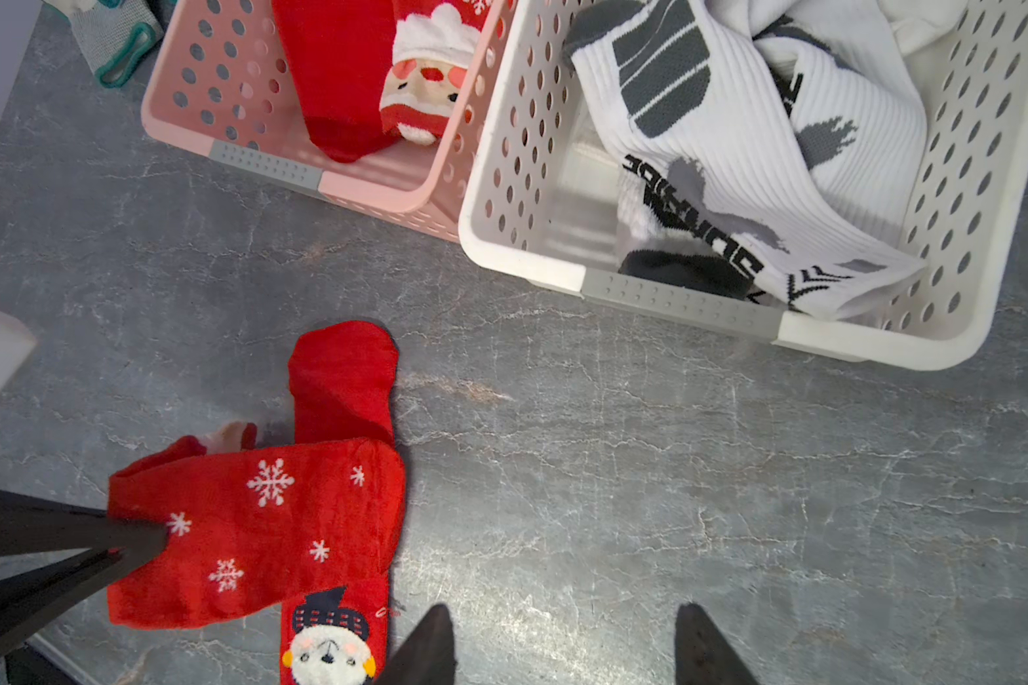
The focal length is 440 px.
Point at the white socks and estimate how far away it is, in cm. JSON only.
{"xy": [745, 136], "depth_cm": 20.1}
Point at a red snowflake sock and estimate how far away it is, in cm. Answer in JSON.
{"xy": [254, 531], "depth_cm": 23.3}
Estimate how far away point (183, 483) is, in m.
0.216
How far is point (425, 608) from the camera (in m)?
0.279
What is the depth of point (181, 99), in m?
0.267
